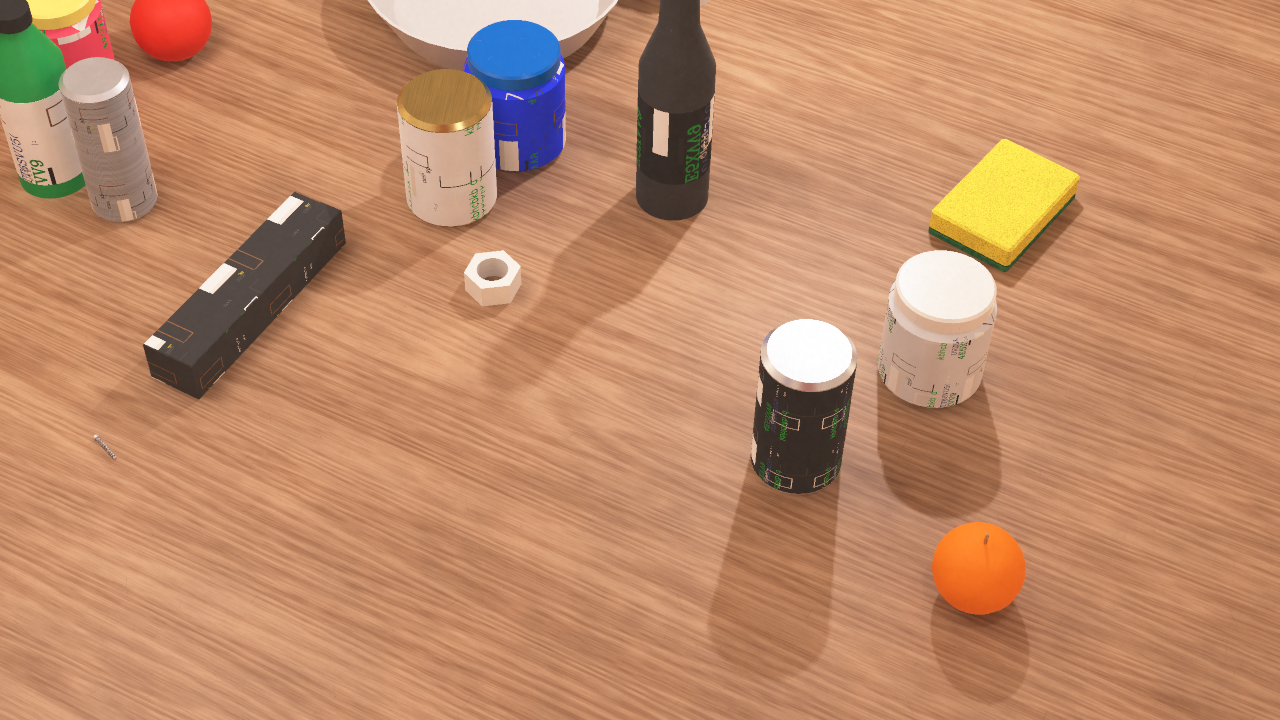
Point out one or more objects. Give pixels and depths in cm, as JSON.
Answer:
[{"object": "jar", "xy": [522, 91], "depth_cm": 152.7}]

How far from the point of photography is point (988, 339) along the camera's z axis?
54.83 inches

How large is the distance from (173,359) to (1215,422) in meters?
0.77

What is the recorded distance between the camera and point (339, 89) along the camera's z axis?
65.25 inches

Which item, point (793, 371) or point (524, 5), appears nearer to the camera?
point (793, 371)

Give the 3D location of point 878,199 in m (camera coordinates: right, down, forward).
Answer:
(0.197, -0.132, 1.578)

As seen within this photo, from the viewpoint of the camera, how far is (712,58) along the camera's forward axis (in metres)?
1.47

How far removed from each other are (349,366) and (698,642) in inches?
14.01

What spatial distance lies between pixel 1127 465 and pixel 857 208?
32.0 centimetres

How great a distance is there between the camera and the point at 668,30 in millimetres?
1431

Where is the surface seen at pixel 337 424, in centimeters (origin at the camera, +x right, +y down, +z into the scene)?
(-22.3, 4.8, 140.9)

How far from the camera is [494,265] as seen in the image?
1.50 m

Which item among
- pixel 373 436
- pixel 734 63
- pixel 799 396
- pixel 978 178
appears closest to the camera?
pixel 799 396

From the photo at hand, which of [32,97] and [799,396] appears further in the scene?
[32,97]

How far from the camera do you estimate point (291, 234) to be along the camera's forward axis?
4.873 feet

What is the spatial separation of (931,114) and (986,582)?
524mm

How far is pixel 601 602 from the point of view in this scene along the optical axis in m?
1.31

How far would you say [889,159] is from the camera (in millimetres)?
1610
